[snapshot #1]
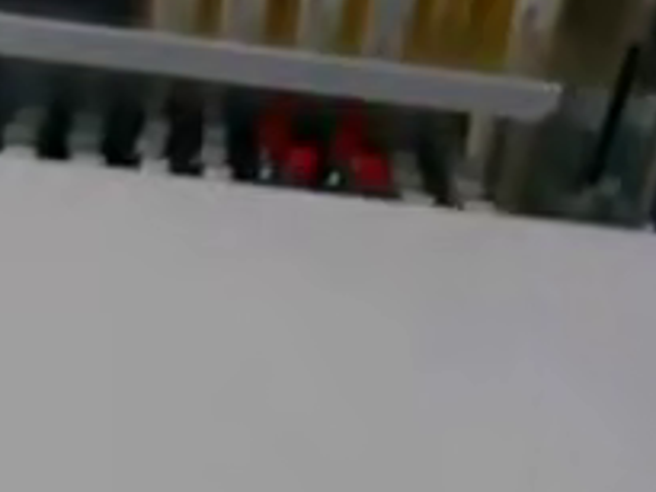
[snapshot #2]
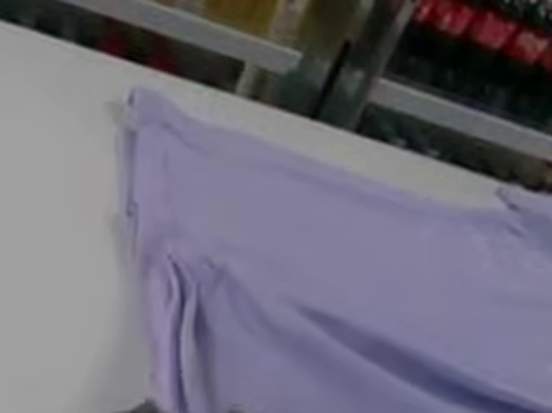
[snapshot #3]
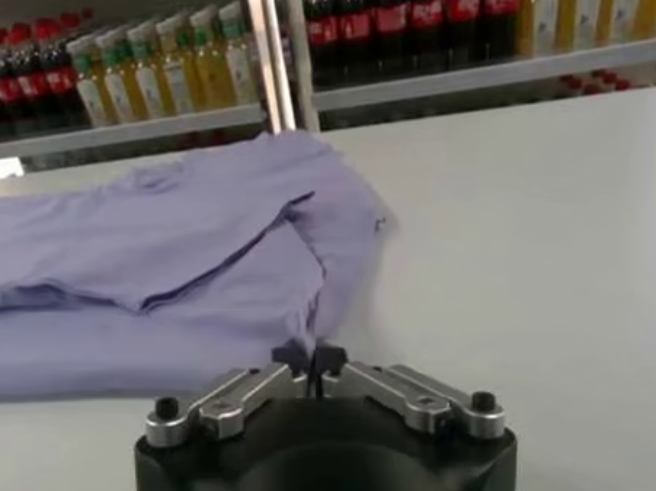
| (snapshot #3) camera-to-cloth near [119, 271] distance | 32.6 cm |
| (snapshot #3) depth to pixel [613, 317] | 23.4 cm |
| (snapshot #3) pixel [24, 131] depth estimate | 113.3 cm |
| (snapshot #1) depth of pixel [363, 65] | 107.5 cm |
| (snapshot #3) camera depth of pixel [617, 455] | 17.5 cm |
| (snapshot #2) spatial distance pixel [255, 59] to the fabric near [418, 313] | 79.2 cm |
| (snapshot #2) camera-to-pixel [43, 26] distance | 110.9 cm |
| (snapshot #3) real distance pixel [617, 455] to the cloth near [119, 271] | 29.5 cm |
